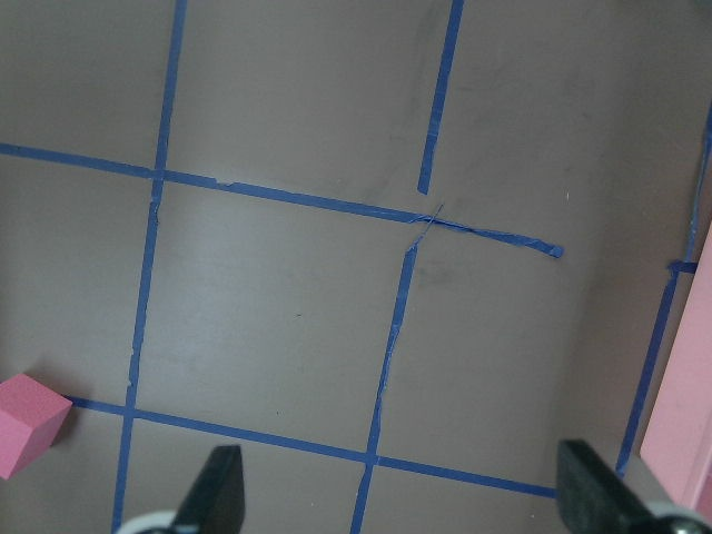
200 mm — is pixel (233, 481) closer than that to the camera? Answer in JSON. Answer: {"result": true}
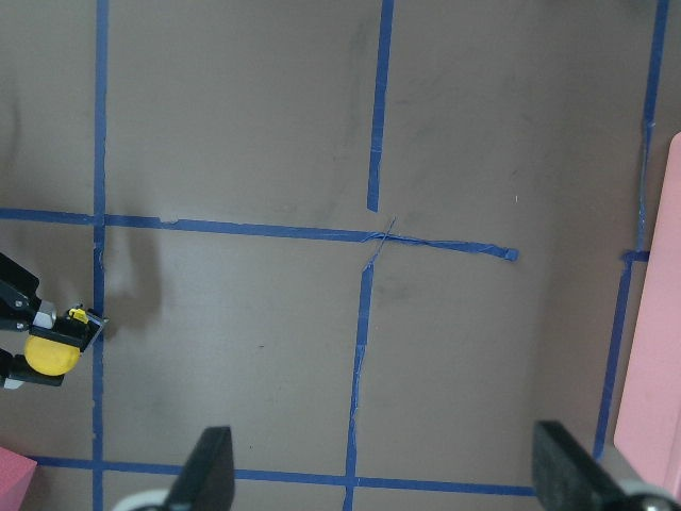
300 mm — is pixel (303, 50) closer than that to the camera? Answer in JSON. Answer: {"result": false}
